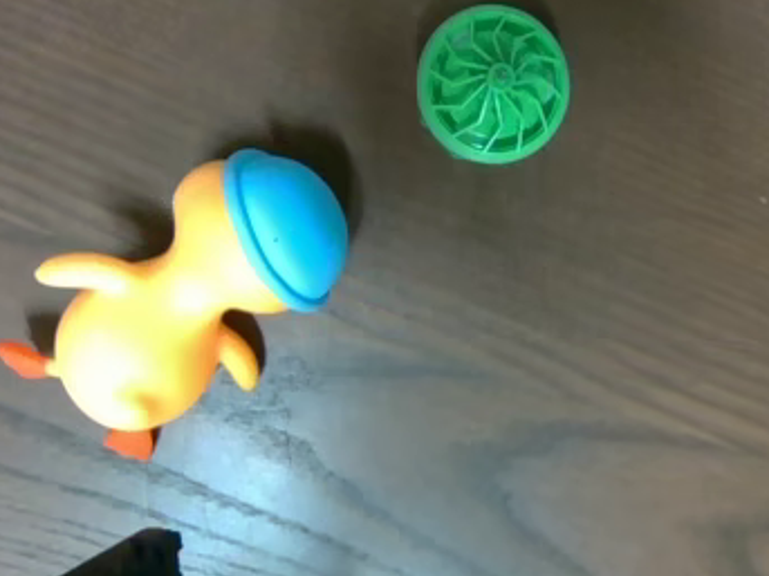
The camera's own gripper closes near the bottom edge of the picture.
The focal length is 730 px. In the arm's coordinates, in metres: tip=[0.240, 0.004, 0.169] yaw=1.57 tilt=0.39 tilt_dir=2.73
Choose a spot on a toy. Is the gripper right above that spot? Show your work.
Toy: pixel (254, 258)
Where the gripper would land: (394, 355)
Gap right in the image ≈ -0.044 m
Gap up in the image ≈ 0.037 m
Image right, in the arm's axes = (cos(yaw), sin(yaw)) = (cos(1.57), sin(1.57)) = (0.001, 1.000)
Image up, in the arm's axes = (-sin(yaw), cos(yaw)) = (-1.000, 0.001)
Move = gap right × image right + gap up × image up = -0.044 × (0.001, 1.000) + 0.037 × (-1.000, 0.001) = (-0.037, -0.044) m
New position = tip + move = (0.240, 0.004) + (-0.037, -0.044) = (0.203, -0.040) m
Distance to move = √((-0.037)² + (-0.044)²) = 0.057 m
Lined up (within 0.02 m)? 0.057 ≥ 0.02, so no
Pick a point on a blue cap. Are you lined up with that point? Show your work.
Blue cap: pixel (283, 207)
Where the gripper would land: (394, 355)
Gap right in the image ≈ -0.036 m
Gap up in the image ≈ 0.052 m
Image right, in the arm's axes = (cos(yaw), sin(yaw)) = (cos(1.57), sin(1.57)) = (0.001, 1.000)
Image up, in the arm's axes = (-sin(yaw), cos(yaw)) = (-1.000, 0.001)
Move = gap right × image right + gap up × image up = -0.036 × (0.001, 1.000) + 0.052 × (-1.000, 0.001) = (-0.052, -0.036) m
New position = tip + move = (0.240, 0.004) + (-0.052, -0.036) = (0.188, -0.032) m
Distance to move = √((-0.052)² + (-0.036)²) = 0.063 m
Lined up (within 0.02 m)? 0.063 ≥ 0.02, so no
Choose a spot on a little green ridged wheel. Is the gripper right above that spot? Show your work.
Little green ridged wheel: pixel (494, 75)
Where the gripper would land: (394, 355)
Gap right in the image ≈ 0.030 m
Gap up in the image ≈ 0.097 m
Image right, in the arm's axes = (cos(yaw), sin(yaw)) = (cos(1.57), sin(1.57)) = (0.001, 1.000)
Image up, in the arm's axes = (-sin(yaw), cos(yaw)) = (-1.000, 0.001)
Move = gap right × image right + gap up × image up = 0.030 × (0.001, 1.000) + 0.097 × (-1.000, 0.001) = (-0.097, 0.030) m
New position = tip + move = (0.240, 0.004) + (-0.097, 0.030) = (0.143, 0.034) m
Distance to move = √((-0.097)² + 0.030²) = 0.102 m
Lined up (within 0.02 m)? 0.102 ≥ 0.02, so no
